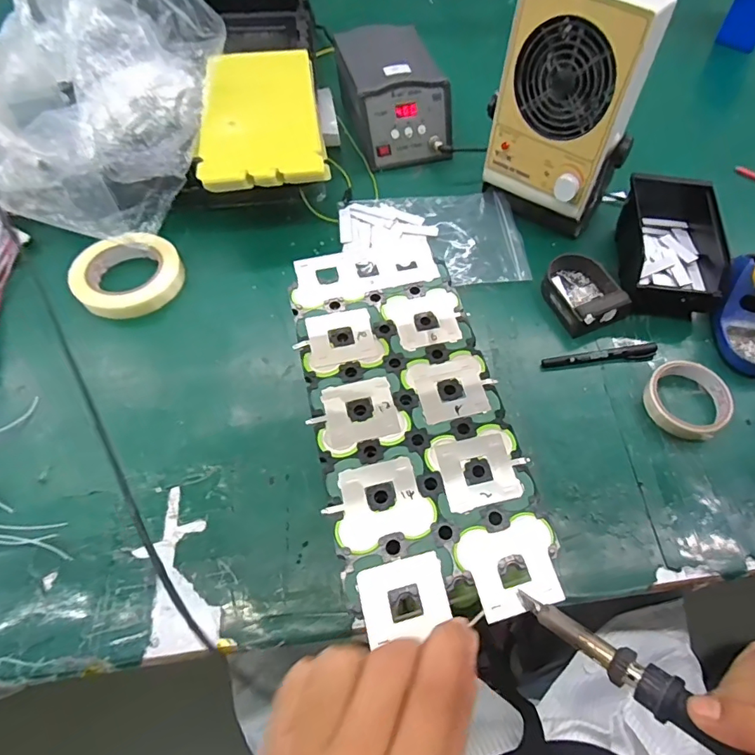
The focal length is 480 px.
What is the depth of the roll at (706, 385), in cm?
53.1
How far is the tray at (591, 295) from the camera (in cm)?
58.9
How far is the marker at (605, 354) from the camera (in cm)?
55.9
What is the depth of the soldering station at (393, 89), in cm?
71.5
